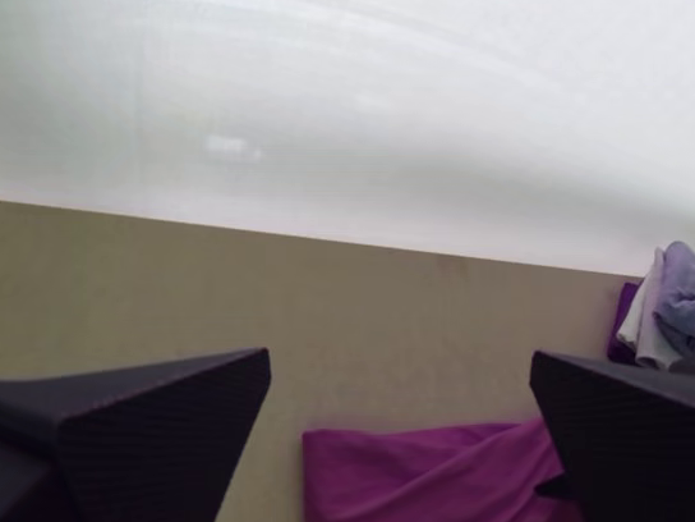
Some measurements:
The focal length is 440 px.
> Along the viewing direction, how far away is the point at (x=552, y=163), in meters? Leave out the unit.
0.490
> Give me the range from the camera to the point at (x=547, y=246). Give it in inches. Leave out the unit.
26.2
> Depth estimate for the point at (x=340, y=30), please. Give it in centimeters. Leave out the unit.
32.3
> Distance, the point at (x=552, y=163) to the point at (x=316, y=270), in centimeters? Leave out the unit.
31.3
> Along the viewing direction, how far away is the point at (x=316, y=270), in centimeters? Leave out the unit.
47.6
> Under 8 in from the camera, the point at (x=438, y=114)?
no
